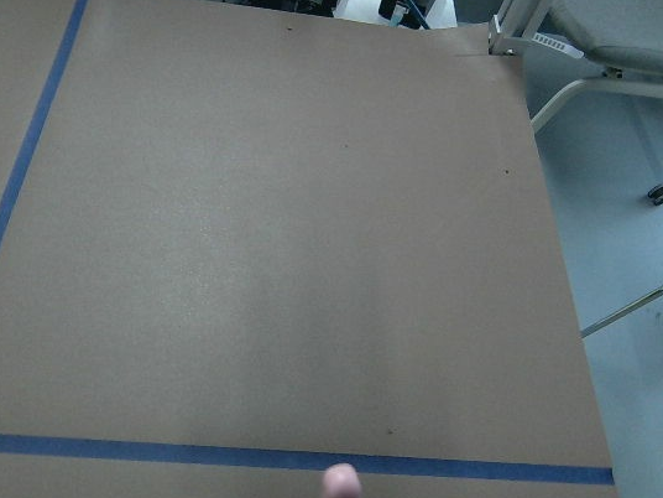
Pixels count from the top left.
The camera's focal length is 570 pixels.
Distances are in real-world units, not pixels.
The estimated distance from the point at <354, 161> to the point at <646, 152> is 1.635 m.
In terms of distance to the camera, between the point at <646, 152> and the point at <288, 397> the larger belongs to the point at <646, 152>.
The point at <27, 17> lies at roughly 0.478 m from the camera.
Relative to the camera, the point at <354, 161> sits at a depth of 0.455 m.
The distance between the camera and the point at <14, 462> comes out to 0.299 m.
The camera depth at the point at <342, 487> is 0.127 m.
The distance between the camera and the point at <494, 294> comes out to 0.411 m.
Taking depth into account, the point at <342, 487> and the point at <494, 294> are 0.306 m apart.
